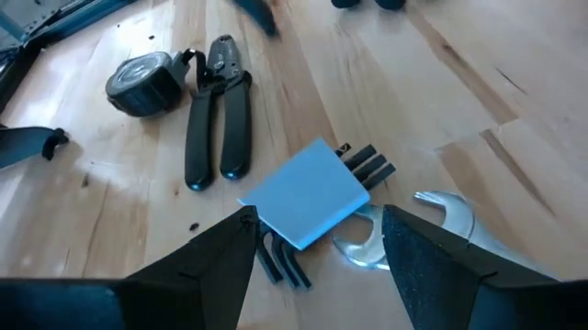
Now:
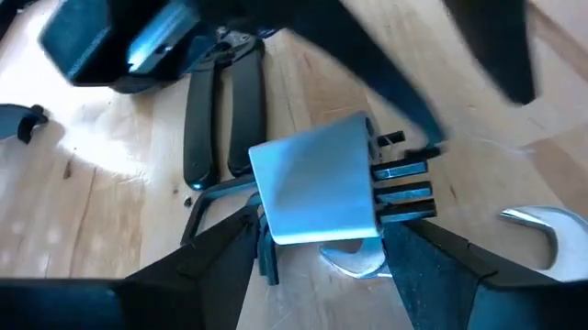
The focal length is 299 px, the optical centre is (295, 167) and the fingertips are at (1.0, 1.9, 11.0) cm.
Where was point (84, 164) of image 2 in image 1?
[100, 174]
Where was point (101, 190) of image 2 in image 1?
[114, 194]
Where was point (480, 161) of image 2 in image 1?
[406, 161]
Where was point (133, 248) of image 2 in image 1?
[140, 238]
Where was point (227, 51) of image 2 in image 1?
[221, 82]
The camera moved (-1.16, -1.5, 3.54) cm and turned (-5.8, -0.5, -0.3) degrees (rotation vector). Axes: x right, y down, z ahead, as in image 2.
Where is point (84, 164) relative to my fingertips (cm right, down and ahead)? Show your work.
Match in image 1: (100, 174)
Lens distortion: small
With the camera's turn undone = (100, 174) rotated by (5.8, 0.5, 0.3) degrees = (103, 143)
Parallax in y = 143 - 164 = -21 px
Pixels from centre = 143 - 167 = -24 px
Depth = (focal length · move down - pixels from centre · move ahead) / parallax = (299 · (-1.5) - (-24) · 3.54) / (-21) = (-448.5 - (-84.96)) / (-21) = -363.54 / (-21) = 17.3 cm
Right of the camera ≈ -12.4 cm
Down from the camera ≈ -0.2 cm
From the fingertips = (right, down, depth) - fingertips = (-12.4, -0.2, 17.3) - (1.0, 1.9, 11.0) = (-13.4, -2.1, 6.3) cm
Between the fingers? no
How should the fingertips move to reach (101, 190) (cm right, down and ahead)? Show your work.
Match in image 1: (114, 194)
Lens distortion: small
With the camera's turn undone = (114, 194) rotated by (5.8, 0.5, 0.3) degrees = (118, 163)
Parallax in y = 163 - 190 = -27 px
Pixels from centre = 163 - 167 = -4 px
Depth = (focal length · move down - pixels from centre · move ahead) / parallax = (299 · (-1.5) - (-4) · 3.54) / (-27) = (-448.5 - (-14.16)) / (-27) = -434.34 / (-27) = 16.1 cm
Right of the camera ≈ -10.6 cm
Down from the camera ≈ 1.2 cm
From the fingertips = (right, down, depth) - fingertips = (-10.6, 1.2, 16.1) - (1.0, 1.9, 11.0) = (-11.6, -0.7, 5.1) cm
Between the fingers? no
